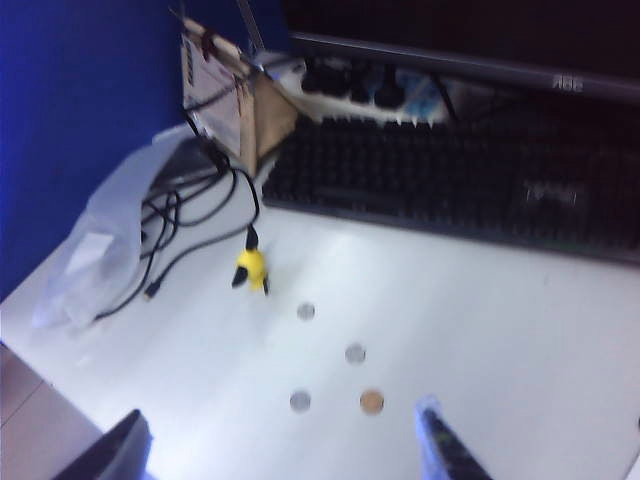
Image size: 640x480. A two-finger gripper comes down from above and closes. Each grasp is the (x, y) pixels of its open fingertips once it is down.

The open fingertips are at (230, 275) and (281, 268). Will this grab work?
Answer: Yes

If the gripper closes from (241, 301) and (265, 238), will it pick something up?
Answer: Yes

